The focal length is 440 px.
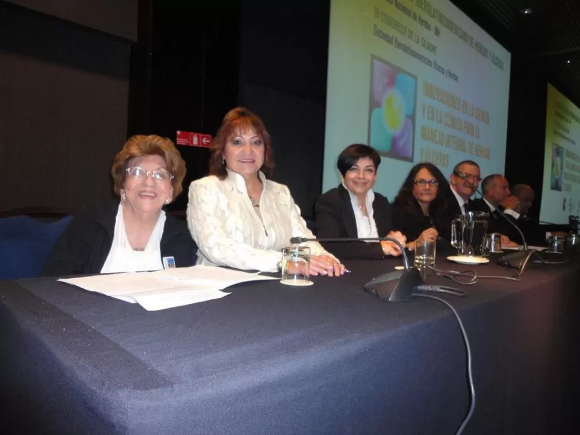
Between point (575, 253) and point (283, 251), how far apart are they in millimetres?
1876

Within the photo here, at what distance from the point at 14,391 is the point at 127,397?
0.38 m

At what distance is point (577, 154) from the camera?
8.57m

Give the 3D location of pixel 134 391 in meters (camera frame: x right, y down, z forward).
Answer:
(-0.15, 0.17, 0.44)

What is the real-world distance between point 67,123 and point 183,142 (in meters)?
0.64

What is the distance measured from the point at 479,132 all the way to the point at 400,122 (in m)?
1.99

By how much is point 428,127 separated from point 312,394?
12.9 feet

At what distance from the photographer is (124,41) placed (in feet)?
8.66

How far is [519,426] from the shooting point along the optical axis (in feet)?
3.95

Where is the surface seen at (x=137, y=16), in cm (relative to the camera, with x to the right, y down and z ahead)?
(-91, -120, 264)

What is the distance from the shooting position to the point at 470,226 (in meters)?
1.82

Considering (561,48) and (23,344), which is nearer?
(23,344)

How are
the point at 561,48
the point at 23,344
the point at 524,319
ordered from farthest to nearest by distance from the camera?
1. the point at 561,48
2. the point at 524,319
3. the point at 23,344

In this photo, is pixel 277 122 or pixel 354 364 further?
pixel 277 122

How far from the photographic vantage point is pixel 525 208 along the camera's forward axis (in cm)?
501

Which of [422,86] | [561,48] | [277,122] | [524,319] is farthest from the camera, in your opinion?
[561,48]

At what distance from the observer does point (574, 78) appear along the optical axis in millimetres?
7317

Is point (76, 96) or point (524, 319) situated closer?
point (524, 319)

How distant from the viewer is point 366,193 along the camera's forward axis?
7.83ft

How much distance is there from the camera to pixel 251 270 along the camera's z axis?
1386 mm

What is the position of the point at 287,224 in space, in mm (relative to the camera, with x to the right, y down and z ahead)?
(-10, 31, 1885)

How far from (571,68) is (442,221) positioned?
5.80 metres

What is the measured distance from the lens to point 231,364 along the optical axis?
1.76 ft
